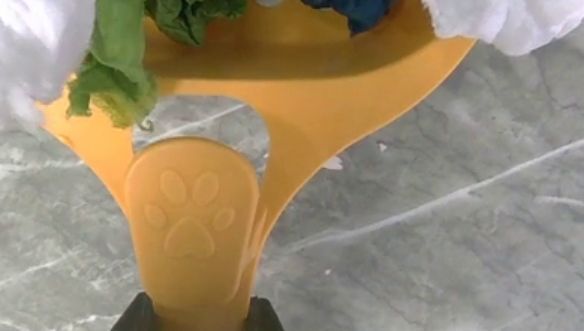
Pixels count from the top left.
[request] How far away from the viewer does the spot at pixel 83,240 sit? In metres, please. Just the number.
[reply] 0.198
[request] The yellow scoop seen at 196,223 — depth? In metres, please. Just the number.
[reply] 0.106
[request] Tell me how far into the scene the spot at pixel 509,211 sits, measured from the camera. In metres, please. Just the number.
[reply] 0.202
